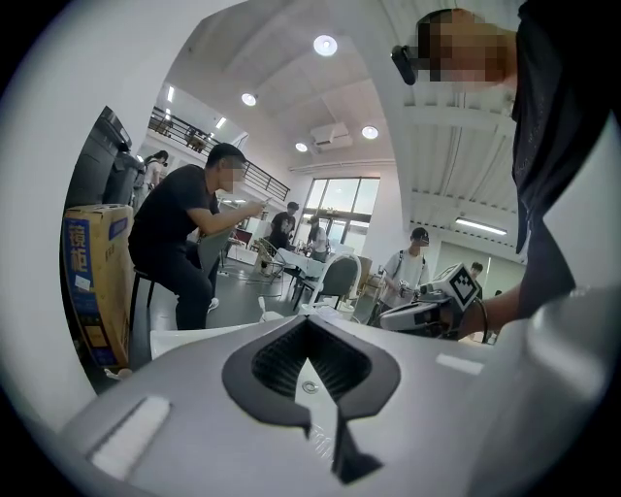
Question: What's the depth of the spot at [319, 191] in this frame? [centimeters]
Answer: ~645 cm

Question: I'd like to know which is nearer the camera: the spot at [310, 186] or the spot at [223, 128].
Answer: the spot at [223, 128]

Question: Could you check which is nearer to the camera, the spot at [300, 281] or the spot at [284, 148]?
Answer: the spot at [300, 281]

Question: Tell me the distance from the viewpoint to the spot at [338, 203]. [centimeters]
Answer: ~585 cm

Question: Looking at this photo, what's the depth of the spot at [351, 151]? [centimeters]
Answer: ~511 cm

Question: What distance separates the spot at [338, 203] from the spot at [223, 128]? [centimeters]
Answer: ~549 cm

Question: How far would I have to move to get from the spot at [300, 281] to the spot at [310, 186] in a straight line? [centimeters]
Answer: ~577 cm

